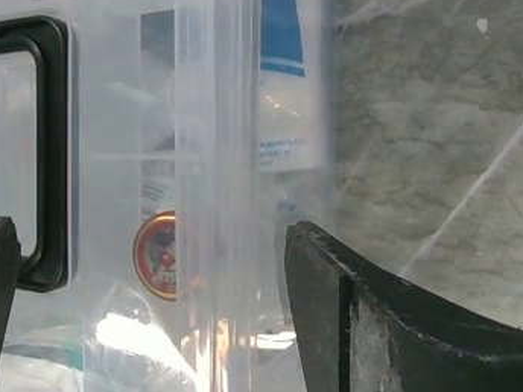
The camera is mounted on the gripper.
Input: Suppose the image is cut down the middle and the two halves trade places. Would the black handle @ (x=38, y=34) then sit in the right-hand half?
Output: yes
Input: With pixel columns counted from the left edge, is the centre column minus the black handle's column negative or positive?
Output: positive
